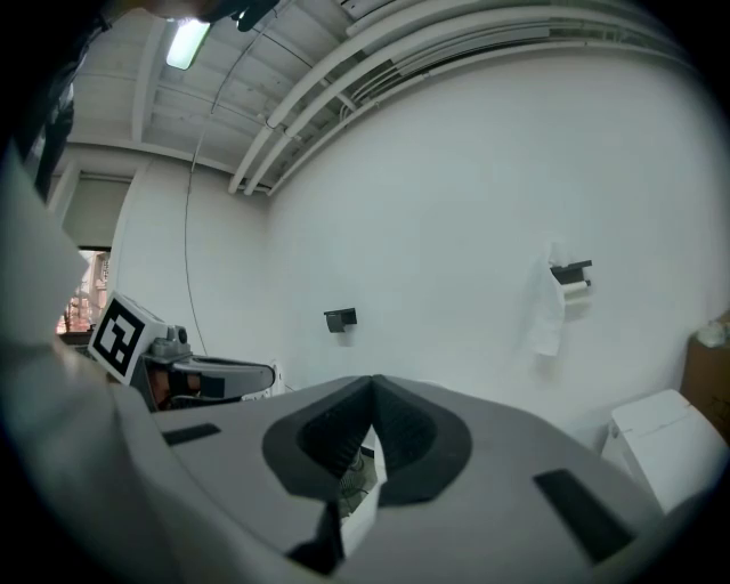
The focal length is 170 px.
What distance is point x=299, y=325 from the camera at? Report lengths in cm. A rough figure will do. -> roughly 135 centimeters
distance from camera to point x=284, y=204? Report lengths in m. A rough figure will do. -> roughly 1.56 meters
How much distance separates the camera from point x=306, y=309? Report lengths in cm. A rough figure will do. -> roughly 130 centimeters
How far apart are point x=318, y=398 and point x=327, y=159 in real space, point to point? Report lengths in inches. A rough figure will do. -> roughly 65 inches
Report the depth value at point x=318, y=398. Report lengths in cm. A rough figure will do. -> roughly 7 centimeters
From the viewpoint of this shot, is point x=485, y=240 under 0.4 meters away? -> no
